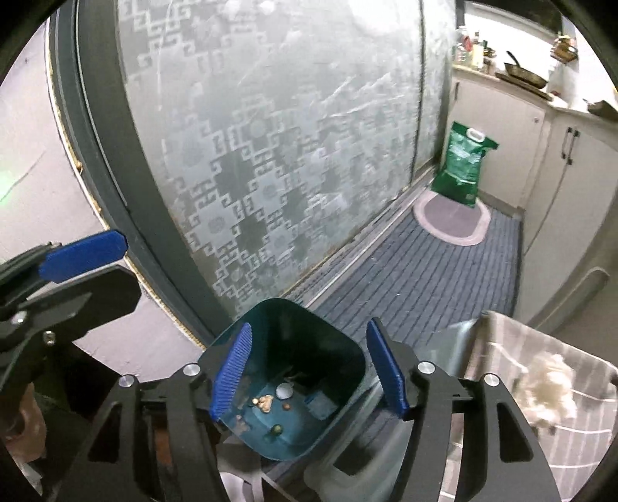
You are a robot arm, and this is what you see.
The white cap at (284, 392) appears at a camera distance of 20.4 inches.
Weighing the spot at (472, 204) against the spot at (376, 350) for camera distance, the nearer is the spot at (376, 350).
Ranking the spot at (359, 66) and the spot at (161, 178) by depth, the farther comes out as the spot at (359, 66).
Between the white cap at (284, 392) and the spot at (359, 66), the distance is 30.6 inches.
